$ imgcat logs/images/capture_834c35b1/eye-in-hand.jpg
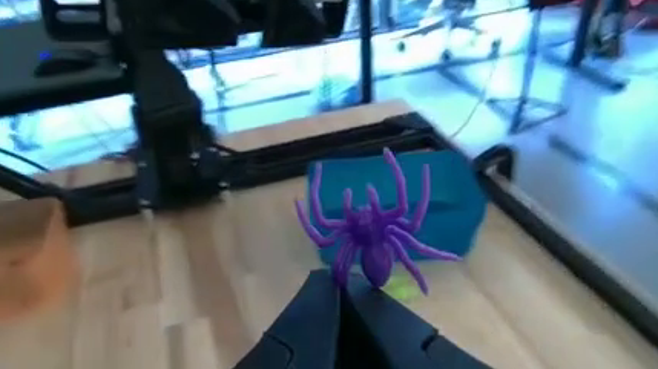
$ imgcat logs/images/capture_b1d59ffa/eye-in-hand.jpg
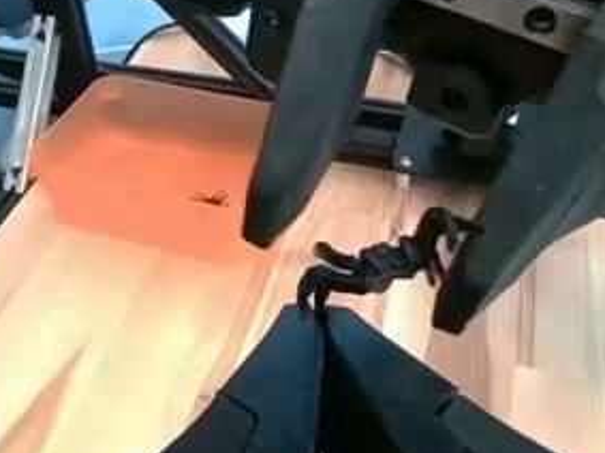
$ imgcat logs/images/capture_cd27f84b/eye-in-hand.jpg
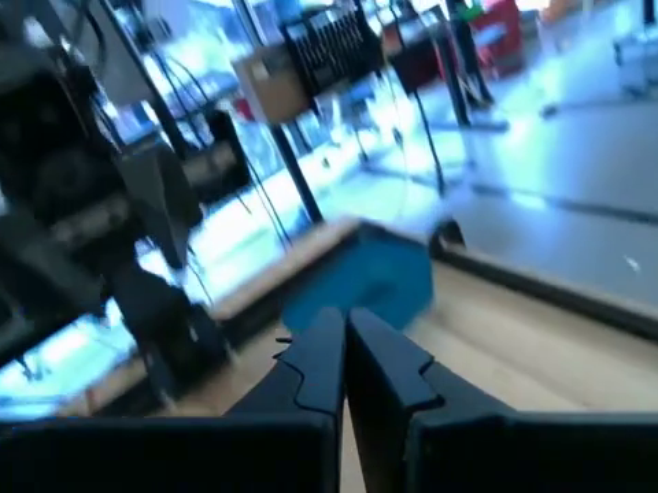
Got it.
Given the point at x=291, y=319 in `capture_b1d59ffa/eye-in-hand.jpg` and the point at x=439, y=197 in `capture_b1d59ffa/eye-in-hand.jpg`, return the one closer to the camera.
point at x=291, y=319 in `capture_b1d59ffa/eye-in-hand.jpg`
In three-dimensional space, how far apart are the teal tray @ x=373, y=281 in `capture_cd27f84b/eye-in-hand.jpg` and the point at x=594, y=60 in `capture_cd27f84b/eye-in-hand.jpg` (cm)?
385.2
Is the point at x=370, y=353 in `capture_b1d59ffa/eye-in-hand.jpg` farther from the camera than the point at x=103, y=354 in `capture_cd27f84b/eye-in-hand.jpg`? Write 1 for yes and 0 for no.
0
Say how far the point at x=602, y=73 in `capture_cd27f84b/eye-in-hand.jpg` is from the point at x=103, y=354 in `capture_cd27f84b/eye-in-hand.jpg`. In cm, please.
388.7
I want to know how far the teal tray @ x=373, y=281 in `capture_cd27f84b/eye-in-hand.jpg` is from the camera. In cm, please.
67.7
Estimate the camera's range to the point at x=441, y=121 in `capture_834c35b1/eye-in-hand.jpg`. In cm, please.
269.4
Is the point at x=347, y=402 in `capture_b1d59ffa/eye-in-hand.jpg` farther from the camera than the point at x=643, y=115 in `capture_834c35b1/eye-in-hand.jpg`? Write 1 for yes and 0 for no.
0
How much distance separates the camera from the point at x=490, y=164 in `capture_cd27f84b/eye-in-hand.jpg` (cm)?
279.9
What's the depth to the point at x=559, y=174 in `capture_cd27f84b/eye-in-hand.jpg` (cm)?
242.3
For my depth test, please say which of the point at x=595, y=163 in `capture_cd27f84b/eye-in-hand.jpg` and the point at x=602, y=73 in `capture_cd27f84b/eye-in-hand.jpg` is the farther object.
point at x=602, y=73 in `capture_cd27f84b/eye-in-hand.jpg`
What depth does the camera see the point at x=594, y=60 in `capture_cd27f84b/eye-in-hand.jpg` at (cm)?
358.6
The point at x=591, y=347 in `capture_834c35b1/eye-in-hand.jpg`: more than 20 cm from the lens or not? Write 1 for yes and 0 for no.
1
